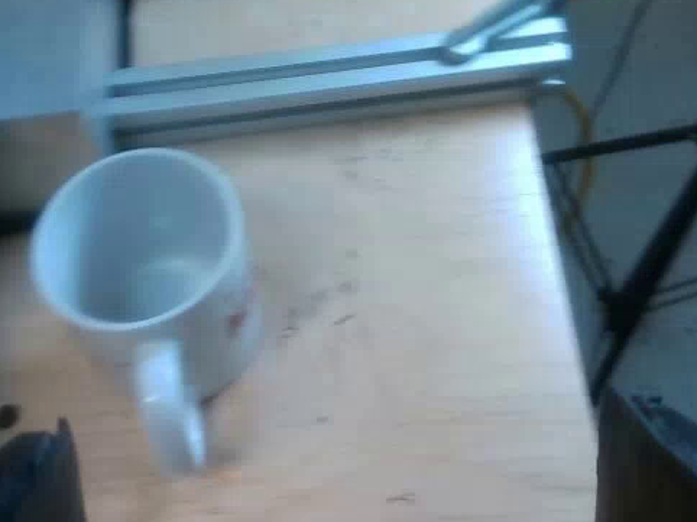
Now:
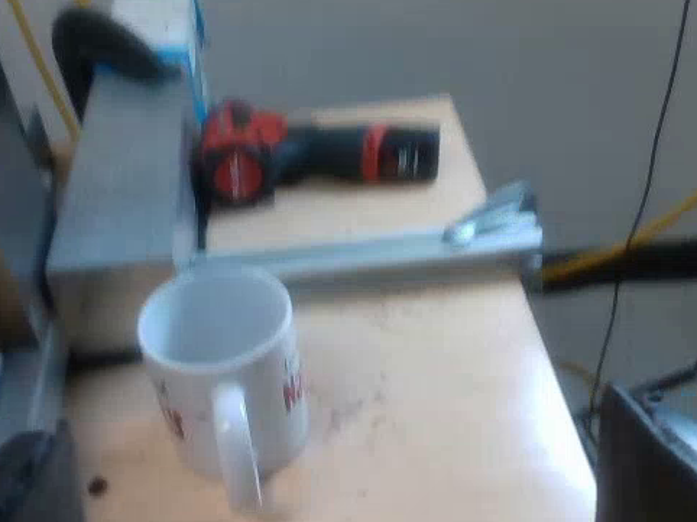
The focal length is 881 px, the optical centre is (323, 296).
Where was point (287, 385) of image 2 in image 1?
[231, 315]
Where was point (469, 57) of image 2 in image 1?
out of view
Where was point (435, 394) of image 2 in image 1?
[411, 278]
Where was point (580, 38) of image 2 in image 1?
out of view
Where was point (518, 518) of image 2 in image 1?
[505, 449]
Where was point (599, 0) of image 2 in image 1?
out of view
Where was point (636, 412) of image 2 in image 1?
on the gripper
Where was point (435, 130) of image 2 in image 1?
out of view
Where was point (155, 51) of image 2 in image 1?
out of view
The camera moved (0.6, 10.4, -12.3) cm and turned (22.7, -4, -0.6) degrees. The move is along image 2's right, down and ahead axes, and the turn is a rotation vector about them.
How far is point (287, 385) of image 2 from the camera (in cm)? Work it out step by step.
In image 1: (231, 315)
Lens distortion: small
With the camera's turn undone = (231, 315) rotated by (-22.7, 4, 0.6) degrees = (286, 685)
Parallax in y = 685 − 385 = 300 px
Pixels from centre = 685 − 296 = 389 px
Depth = (focal length × move down − pixels from centre × move ahead) / parallax = (881 × 10.4 − 389 × (-12.3)) / 300 = (9162.4 − (-4784.7)) / 300 = 13947.1 / 300 = 46.5 cm
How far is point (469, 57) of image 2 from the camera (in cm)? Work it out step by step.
In image 1: out of view, so can't triangulate
Estimated depth ≈ 126.1 cm
